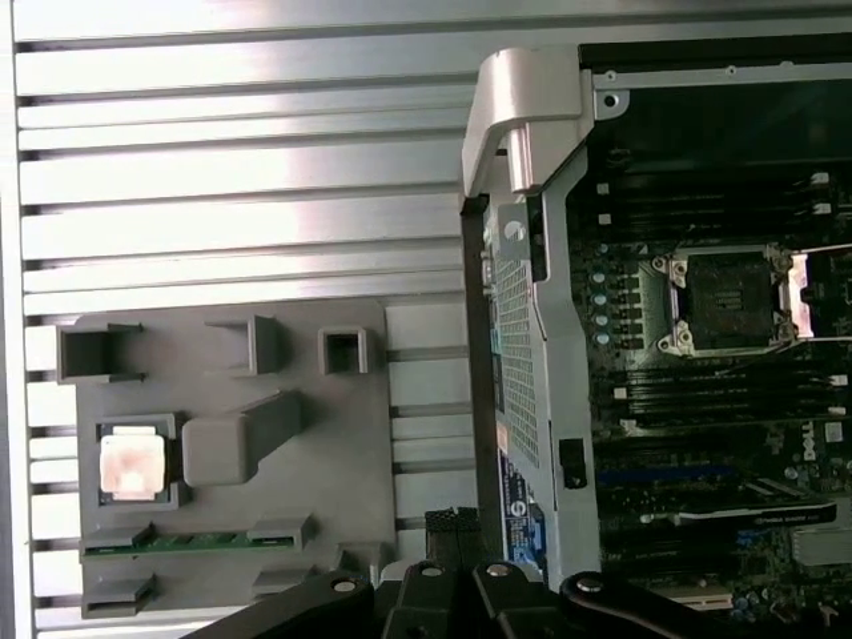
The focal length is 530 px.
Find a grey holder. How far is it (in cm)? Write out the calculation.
Position in the image: (226, 446)
Edge pixels: (233, 412), (252, 476)
Size in pixels = sqrt((252 - 233)**2 + (476 - 412)**2) = 67 px
Actual size ~ 3.0 cm
Depth = focal length * actual size / size in pixels = 530 * 3.0 / 67 = 23.7 cm
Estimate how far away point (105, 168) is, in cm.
38.0
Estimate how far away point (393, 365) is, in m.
0.377
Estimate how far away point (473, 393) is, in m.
0.360
